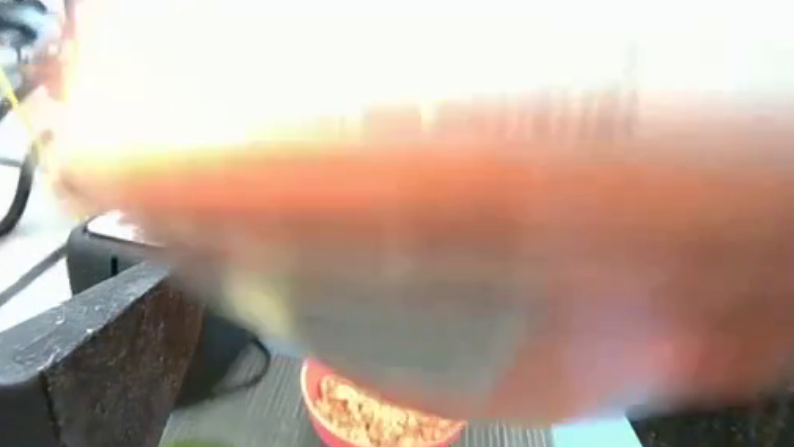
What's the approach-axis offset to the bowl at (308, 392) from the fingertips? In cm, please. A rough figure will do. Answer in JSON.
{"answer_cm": 25}
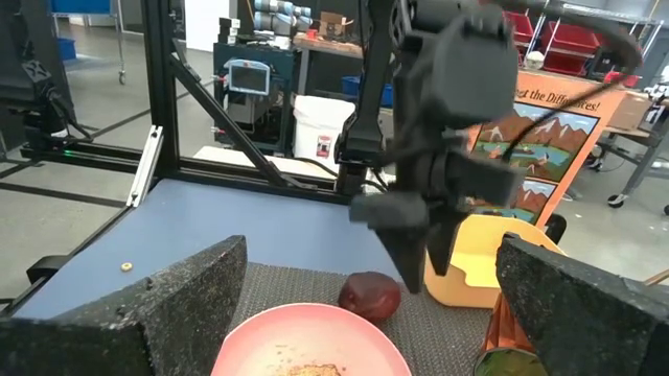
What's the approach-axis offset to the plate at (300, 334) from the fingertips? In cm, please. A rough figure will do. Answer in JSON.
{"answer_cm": 20}
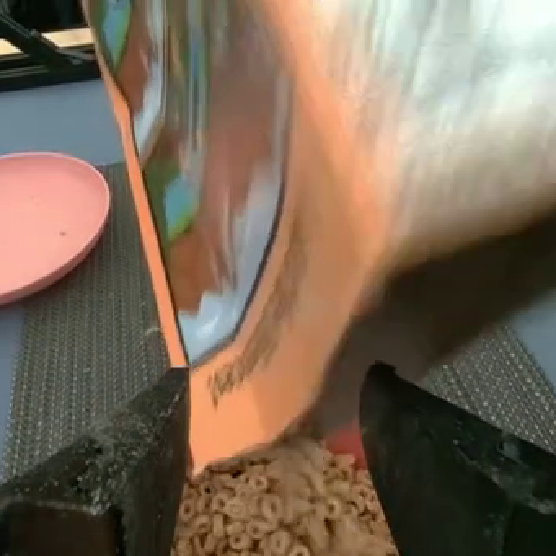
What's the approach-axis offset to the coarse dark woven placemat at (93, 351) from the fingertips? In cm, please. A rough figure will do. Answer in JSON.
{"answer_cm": 24}
